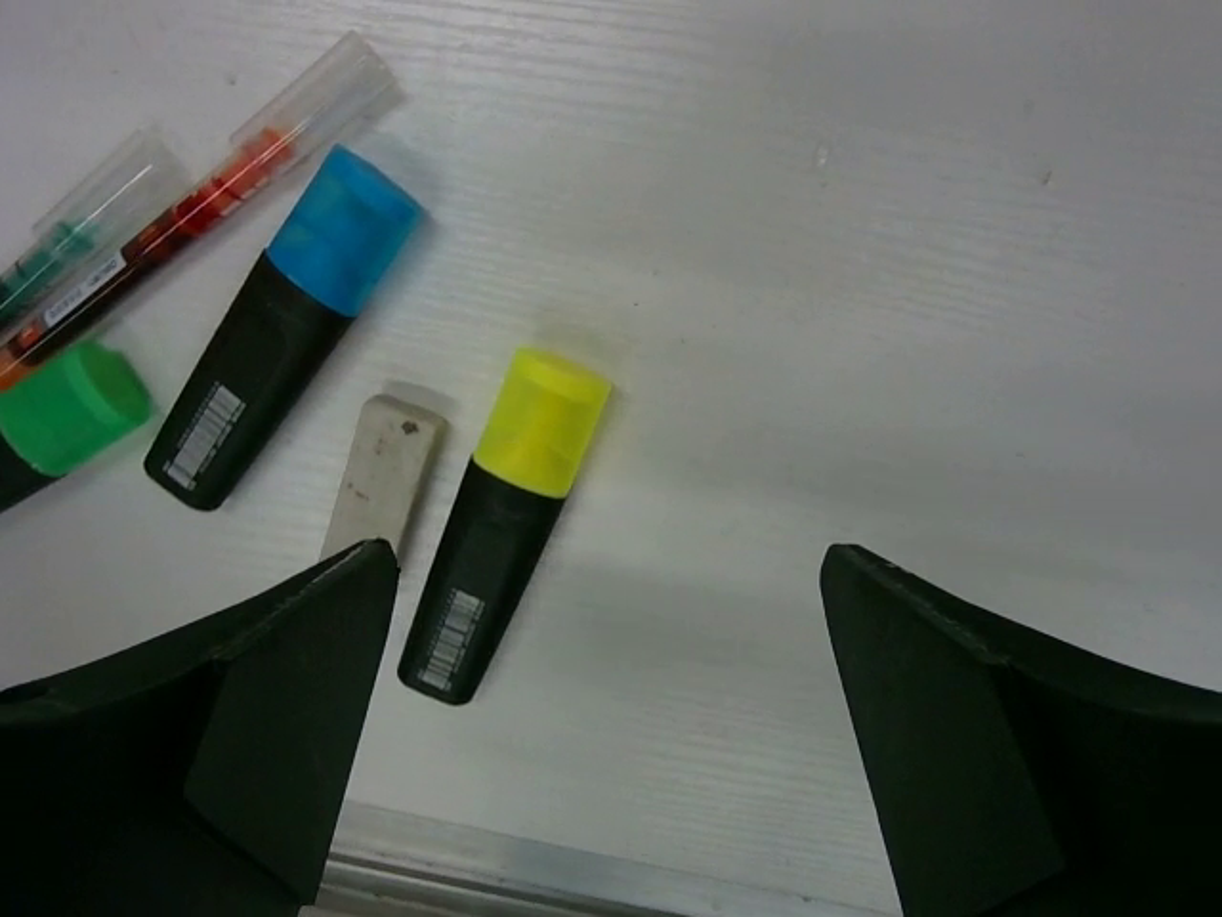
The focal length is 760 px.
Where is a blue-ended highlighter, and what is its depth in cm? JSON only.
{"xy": [354, 218], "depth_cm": 17.9}
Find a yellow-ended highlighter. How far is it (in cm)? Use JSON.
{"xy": [527, 457], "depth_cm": 19.0}
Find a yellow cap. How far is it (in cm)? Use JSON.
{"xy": [548, 402], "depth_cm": 18.7}
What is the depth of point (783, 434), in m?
0.198
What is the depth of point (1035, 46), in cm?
17.0
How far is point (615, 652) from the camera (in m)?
0.219
